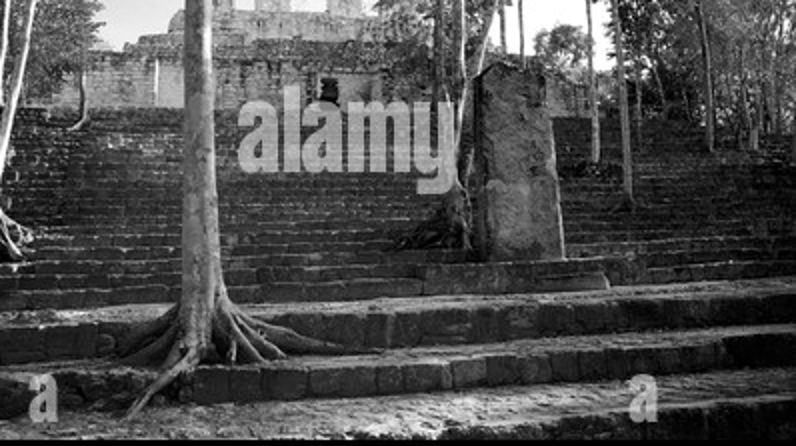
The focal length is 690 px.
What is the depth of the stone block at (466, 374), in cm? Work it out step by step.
Endpoints: (452, 372), (486, 372)
Actual span ≈ 22.2 cm
Apparent span = 486 - 452 = 34 px
Distance from the camera = focal length * actual span / apparent span = 690 * 22.2 / 34 = 450.5 cm
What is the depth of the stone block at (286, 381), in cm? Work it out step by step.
Endpoints: (261, 384), (306, 384)
Actual span ≈ 28.5 cm
Apparent span = 306 - 261 = 45 px
Distance from the camera = focal length * actual span / apparent span = 690 * 28.5 / 45 = 437.0 cm
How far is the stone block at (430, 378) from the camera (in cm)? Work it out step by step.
Endpoints: (403, 379), (451, 374)
Actual span ≈ 30.8 cm
Apparent span = sqrt((451 - 403)^2 + (379 - 374)^2) = 48 px
Distance from the camera = focal length * actual span / apparent span = 690 * 30.8 / 48 = 442.8 cm
